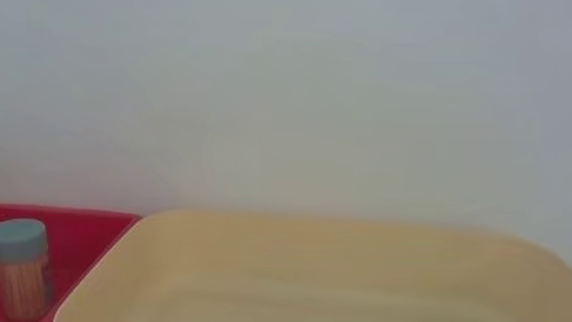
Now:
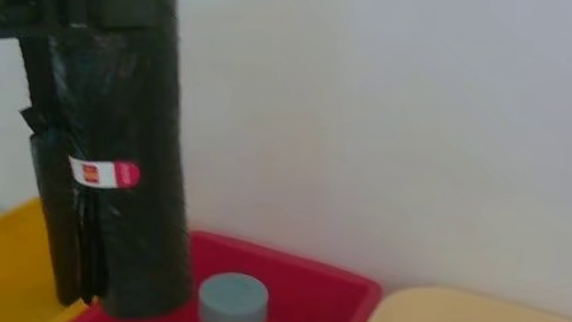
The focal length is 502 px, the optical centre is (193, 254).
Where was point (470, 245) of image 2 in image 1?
[206, 171]
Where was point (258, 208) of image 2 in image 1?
[42, 171]
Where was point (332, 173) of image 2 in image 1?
[95, 130]
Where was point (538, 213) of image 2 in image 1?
[242, 137]
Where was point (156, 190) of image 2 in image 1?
moved
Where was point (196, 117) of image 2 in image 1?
out of view
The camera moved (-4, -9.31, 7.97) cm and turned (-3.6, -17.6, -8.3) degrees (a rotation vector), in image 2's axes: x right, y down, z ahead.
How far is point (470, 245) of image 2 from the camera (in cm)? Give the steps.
Same point in image 1: (206, 171)
Lens distortion: small
Without the rotation = (206, 171) rotated by (3.6, 17.6, 8.3) degrees = (383, 147)
Disparity in y = 147 - 245 = -98 px
Pixels from centre = 147 - 254 = -107 px
Depth = (focal length * move down - pixels from centre * move ahead) / disparity = (502 * (-9.31) - (-107) * 7.97) / (-98) = (-4673.62 - (-852.79)) / (-98) = -3820.83 / (-98) = 39.0 cm
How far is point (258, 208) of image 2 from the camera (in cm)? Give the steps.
Same point in image 1: (42, 171)
Lens distortion: small
Without the rotation = (42, 171) rotated by (3.6, 17.6, 8.3) degrees = (214, 133)
Disparity in y = 133 - 208 = -75 px
Pixels from centre = 133 - 254 = -121 px
Depth = (focal length * move down - pixels from centre * move ahead) / disparity = (502 * (-9.31) - (-121) * 7.97) / (-75) = (-4673.62 - (-964.37)) / (-75) = -3709.25 / (-75) = 49.5 cm
